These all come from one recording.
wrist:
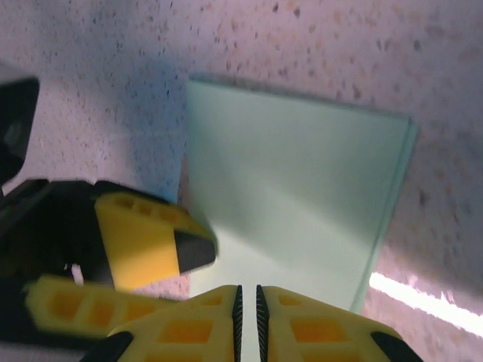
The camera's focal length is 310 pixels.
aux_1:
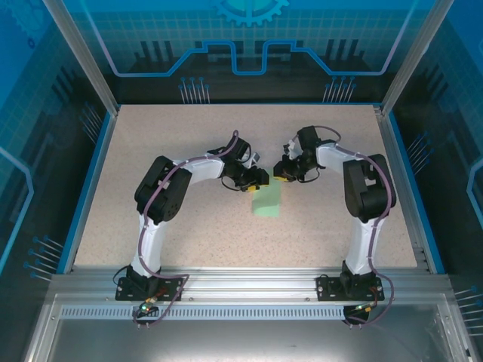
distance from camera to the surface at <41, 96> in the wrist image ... 28.4 centimetres
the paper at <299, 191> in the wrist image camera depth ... 11.4 centimetres
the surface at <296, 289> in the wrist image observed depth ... 12.9 centimetres
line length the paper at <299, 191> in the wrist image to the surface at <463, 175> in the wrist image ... 5.1 centimetres
